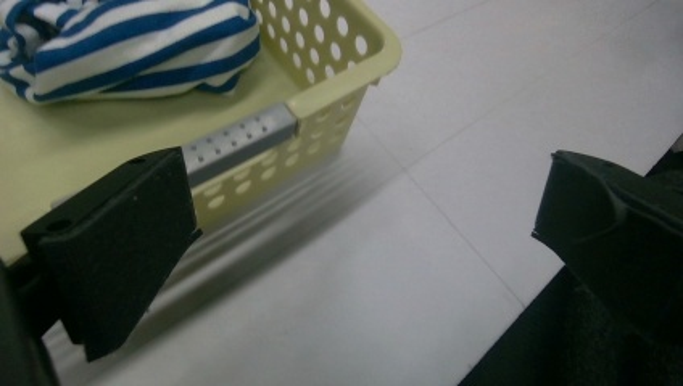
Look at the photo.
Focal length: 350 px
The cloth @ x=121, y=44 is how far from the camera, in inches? 6.8 inches.
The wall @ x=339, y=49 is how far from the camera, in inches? 7.5 inches.
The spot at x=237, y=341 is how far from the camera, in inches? 6.5 inches.
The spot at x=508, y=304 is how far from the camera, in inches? 7.8 inches.
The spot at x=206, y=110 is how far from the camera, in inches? 8.6 inches.
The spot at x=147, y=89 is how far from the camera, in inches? 7.8 inches.
